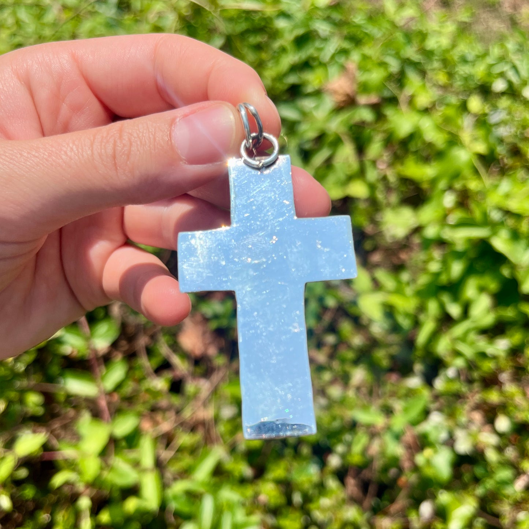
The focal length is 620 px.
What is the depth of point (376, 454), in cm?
23.2
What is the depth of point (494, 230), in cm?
20.7
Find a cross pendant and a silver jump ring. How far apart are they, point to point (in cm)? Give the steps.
Cross pendant: pixel (268, 289), depth ≈ 15.8 cm
Silver jump ring: pixel (247, 126), depth ≈ 15.9 cm
Offset across the image ≈ 4.2 cm
Depth offset = 15.9 − 15.8 = 0.1 cm
Total distance = √(offset across the image² + depth offset²) = √(4.2² + 0.1²) = 4.2 cm
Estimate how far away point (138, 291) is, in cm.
19.0
